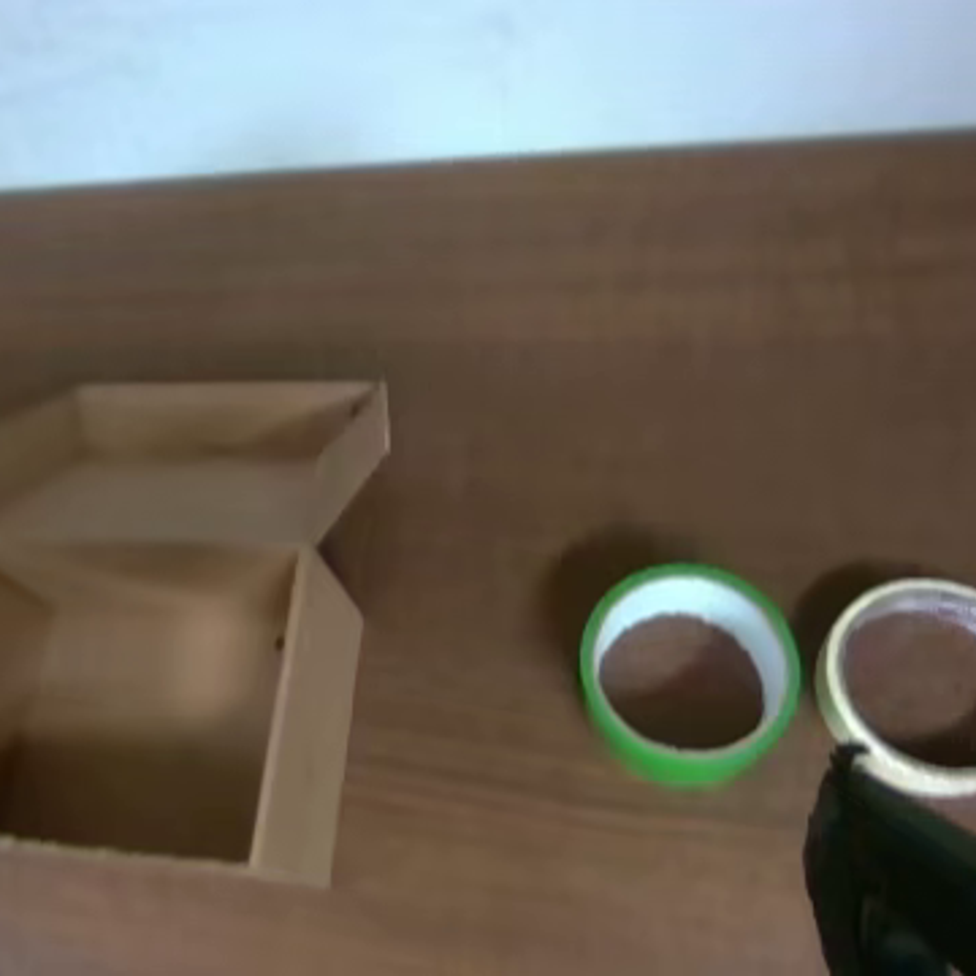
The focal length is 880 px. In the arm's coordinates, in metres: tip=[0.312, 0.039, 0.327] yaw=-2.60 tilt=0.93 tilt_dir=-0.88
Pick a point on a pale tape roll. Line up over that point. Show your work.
Pale tape roll: pixel (933, 597)
Spot straight below the gripper: (538, 918)
Error right in the picture ≈ 0.189 m
Error up in the picture ≈ 0.129 m
Picture right, in the arm's axes = (cos(yaw), sin(yaw)) = (cos(-2.60), sin(-2.60)) = (-0.857, -0.516)
Picture up, in the arm's axes = (-sin(yaw), cos(yaw)) = (0.516, -0.857)
Move = error right * picture right + error up * picture up = 0.189 * (-0.857, -0.516) + 0.129 * (0.516, -0.857) = (-0.095, -0.208) m
Goal = tip + move = (0.312, 0.039) + (-0.095, -0.208) = (0.217, -0.169) m
Length of the move = sqrt((-0.095)^2 + (-0.208)^2) = 0.229 m
Lined up before moving (within 0.02 m)? 0.229 >= 0.02, so no
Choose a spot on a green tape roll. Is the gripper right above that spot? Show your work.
Green tape roll: pixel (668, 592)
Spot straight below the gripper: (538, 918)
Error right in the picture ≈ 0.072 m
Error up in the picture ≈ 0.134 m
Picture right, in the arm's axes = (cos(yaw), sin(yaw)) = (cos(-2.60), sin(-2.60)) = (-0.857, -0.516)
Picture up, in the arm's axes = (-sin(yaw), cos(yaw)) = (0.516, -0.857)
Move = error right * picture right + error up * picture up = 0.072 * (-0.857, -0.516) + 0.134 * (0.516, -0.857) = (0.007, -0.152) m
Goal = tip + move = (0.312, 0.039) + (0.007, -0.152) = (0.319, -0.113) m
Length of the move = sqrt(0.007^2 + (-0.152)^2) = 0.152 m
Lined up (within 0.02 m)? 0.152 >= 0.02, so no
